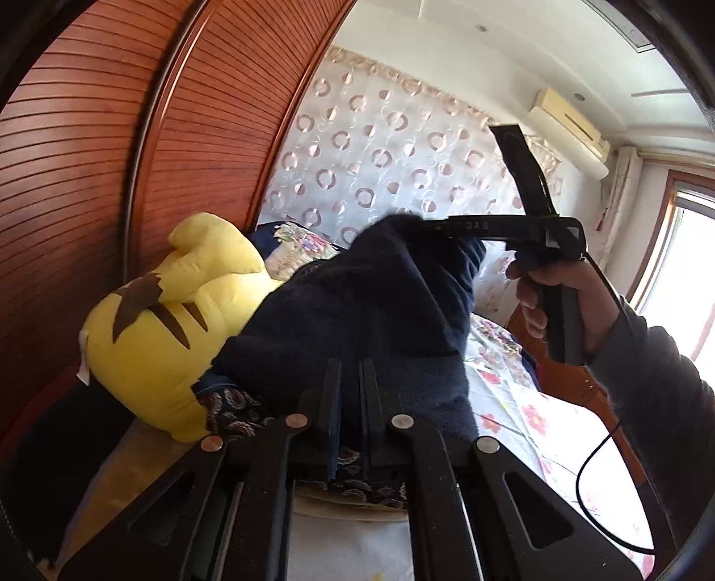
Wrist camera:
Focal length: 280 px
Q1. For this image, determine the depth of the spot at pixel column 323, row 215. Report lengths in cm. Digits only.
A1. 203.6

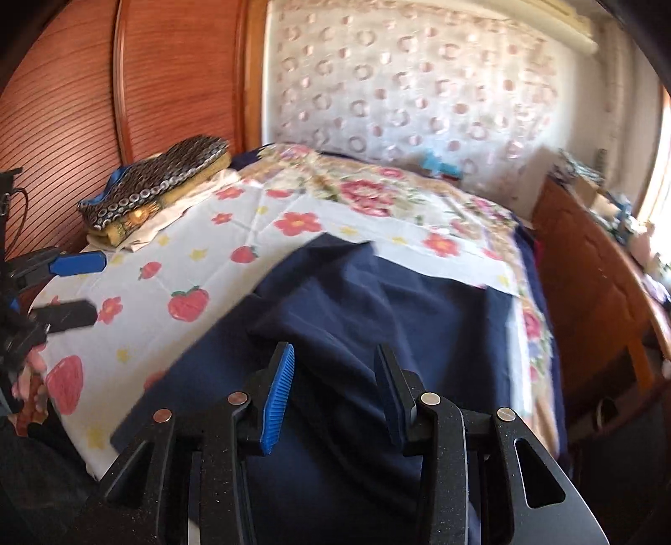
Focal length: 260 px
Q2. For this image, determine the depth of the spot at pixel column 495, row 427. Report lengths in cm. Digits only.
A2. 6.0

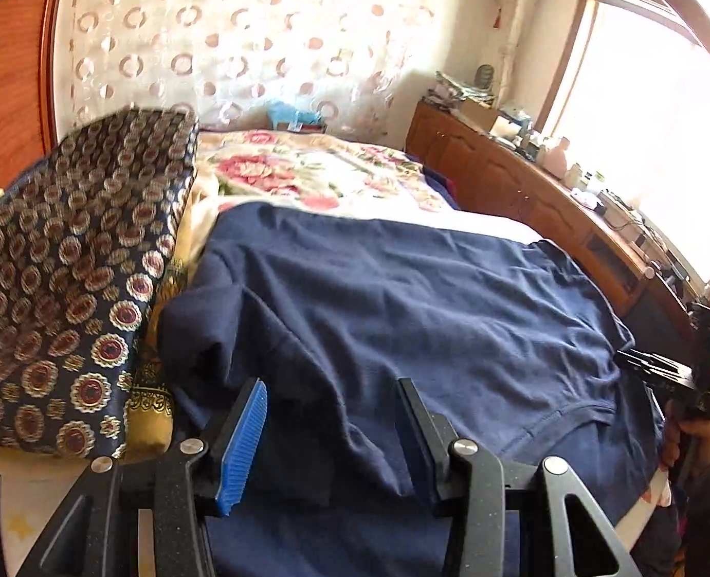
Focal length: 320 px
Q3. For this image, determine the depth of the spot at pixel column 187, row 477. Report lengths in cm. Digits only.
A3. 5.7

